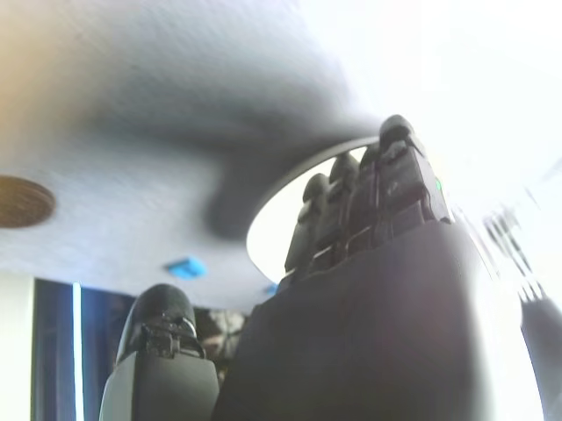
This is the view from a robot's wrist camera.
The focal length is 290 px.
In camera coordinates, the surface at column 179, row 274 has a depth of 0.325 meters.
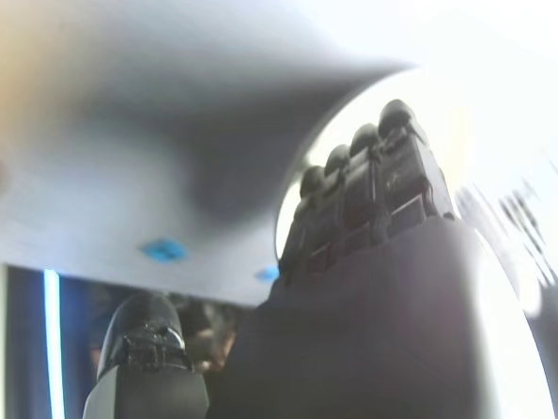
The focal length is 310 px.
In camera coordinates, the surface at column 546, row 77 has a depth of 0.244 meters.
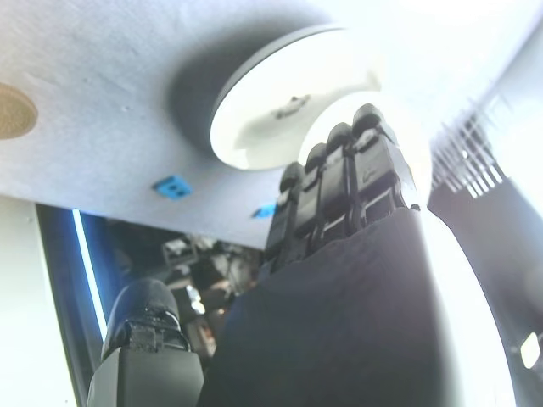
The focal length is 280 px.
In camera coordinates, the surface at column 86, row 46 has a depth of 0.161 meters.
